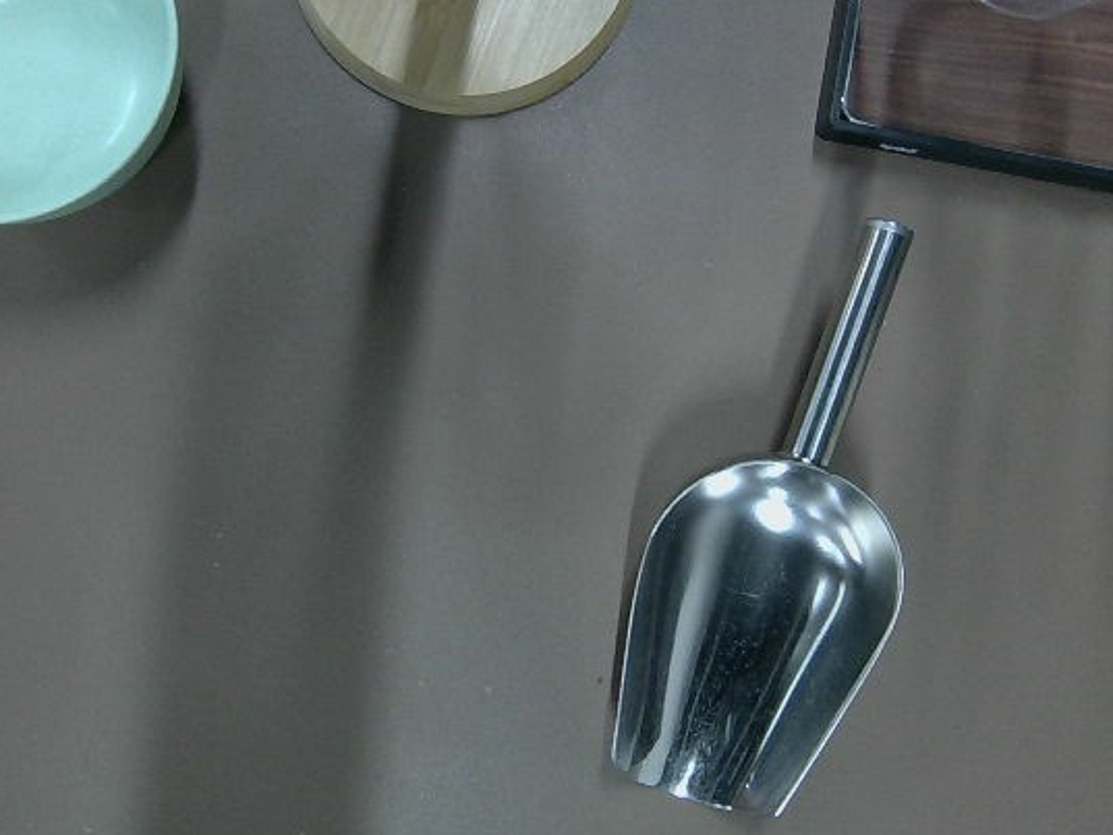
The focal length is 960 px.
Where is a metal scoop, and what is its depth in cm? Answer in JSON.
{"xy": [763, 610], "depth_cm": 36.8}
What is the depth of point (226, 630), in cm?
38.6
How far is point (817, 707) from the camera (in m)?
0.366
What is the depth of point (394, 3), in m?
0.396
